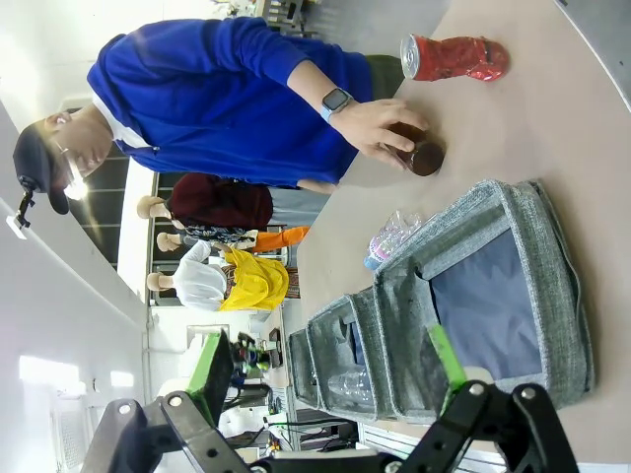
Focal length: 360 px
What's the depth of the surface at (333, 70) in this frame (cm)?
66.9 centimeters
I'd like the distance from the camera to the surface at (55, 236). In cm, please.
258.0 centimeters
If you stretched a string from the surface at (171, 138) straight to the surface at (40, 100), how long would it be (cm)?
438.5 centimeters
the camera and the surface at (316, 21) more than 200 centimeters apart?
yes
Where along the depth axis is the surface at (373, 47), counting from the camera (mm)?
2372 millimeters
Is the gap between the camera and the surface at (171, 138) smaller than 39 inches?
yes
